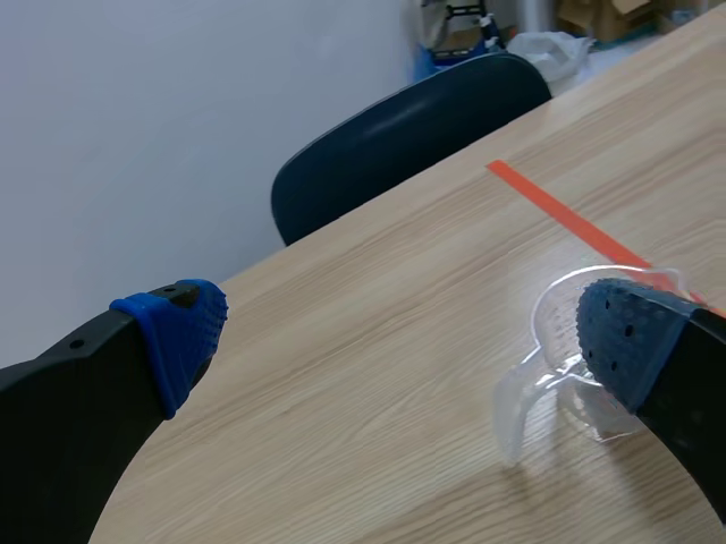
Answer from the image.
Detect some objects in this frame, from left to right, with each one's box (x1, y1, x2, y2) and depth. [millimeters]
1. dark blue chair: [271, 53, 551, 245]; 641 mm
2. cardboard box: [432, 26, 482, 52]; 2000 mm
3. orange tape strip: [488, 160, 652, 269]; 438 mm
4. white plastic bag: [507, 32, 592, 82]; 2081 mm

